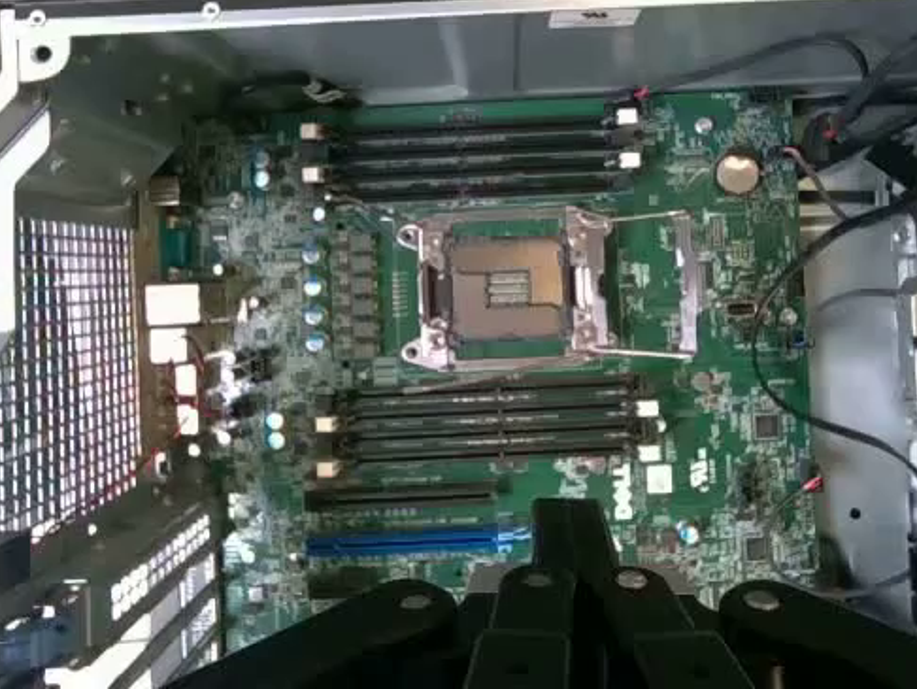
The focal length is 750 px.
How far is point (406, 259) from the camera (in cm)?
36.1
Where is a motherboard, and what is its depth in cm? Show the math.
Pixel: (478, 310)
Opposite edges: (198, 384), (747, 332)
Apparent size = sqrt((747 - 198)^2 + (384 - 332)^2) = 551 px
Actual size: about 26.6 cm
Depth = focal length * actual size / apparent size = 750 * 26.6 / 551 = 36.2 cm
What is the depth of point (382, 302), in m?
0.360
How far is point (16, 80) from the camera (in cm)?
21.4
